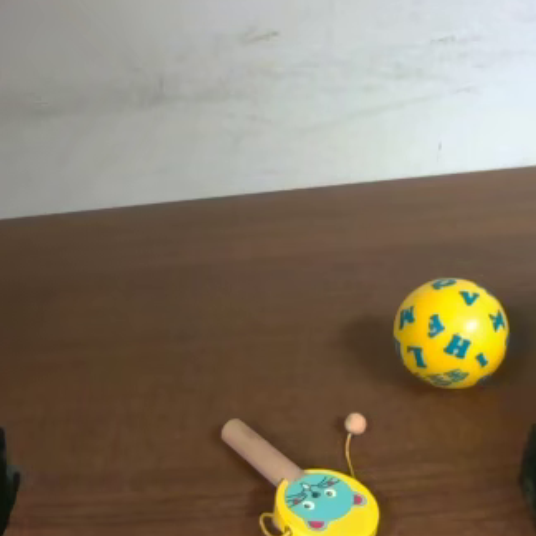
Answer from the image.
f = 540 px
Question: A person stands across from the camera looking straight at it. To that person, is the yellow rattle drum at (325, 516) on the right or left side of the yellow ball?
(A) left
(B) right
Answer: (B)

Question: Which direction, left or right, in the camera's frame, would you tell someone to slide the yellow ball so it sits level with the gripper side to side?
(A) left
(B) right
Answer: (A)

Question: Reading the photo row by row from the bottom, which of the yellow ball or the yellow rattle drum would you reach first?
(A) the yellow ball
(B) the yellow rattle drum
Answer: (B)

